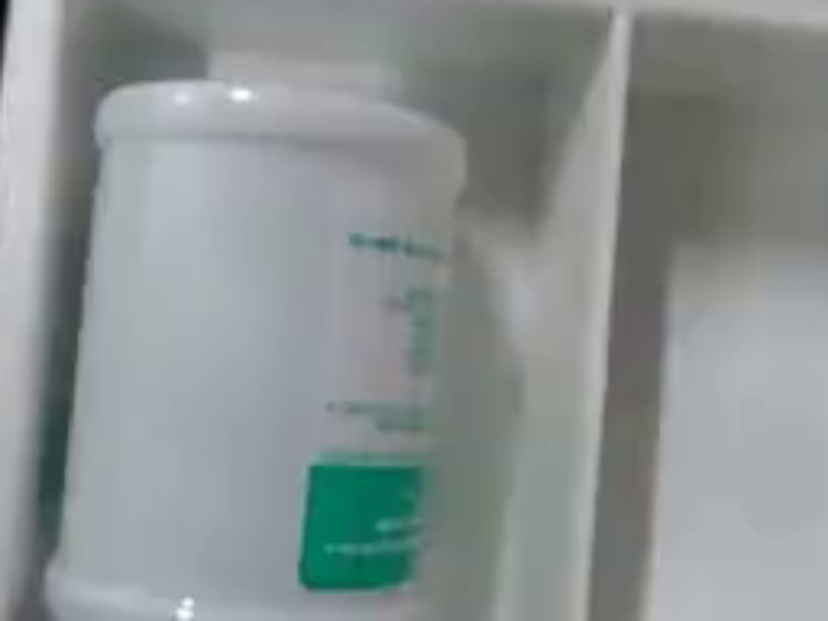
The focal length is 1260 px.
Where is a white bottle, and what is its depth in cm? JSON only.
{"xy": [228, 593], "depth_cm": 13.3}
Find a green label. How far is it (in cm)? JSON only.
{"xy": [357, 502], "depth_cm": 13.7}
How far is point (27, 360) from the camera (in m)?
0.143
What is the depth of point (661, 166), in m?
0.180
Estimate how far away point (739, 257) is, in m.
0.181
